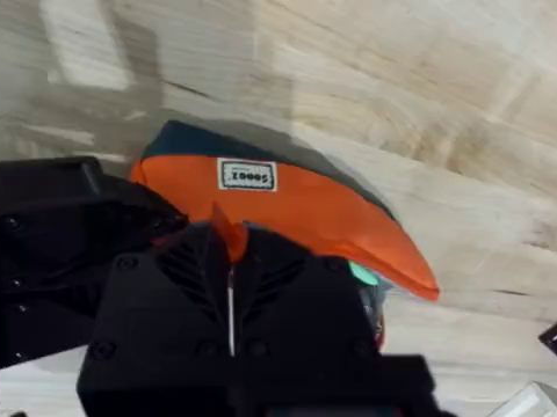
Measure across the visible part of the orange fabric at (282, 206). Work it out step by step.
Real size ≈ 19.7 cm
Edges: (143, 160), (418, 251)
Apparent size = √((418 - 143)² + (251 - 160)²) = 290 px
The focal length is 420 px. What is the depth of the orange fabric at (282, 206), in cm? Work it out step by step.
Distance from the camera = focal length · real size / apparent size = 420 · 19.7 / 290 = 28.5 cm
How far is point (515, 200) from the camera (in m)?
0.375
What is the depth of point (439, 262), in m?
0.398
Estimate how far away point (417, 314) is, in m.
0.434
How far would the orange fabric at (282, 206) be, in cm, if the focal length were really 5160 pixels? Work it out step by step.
Distance from the camera = focal length · real size / apparent size = 5160 · 19.7 / 290 = 350.5 cm
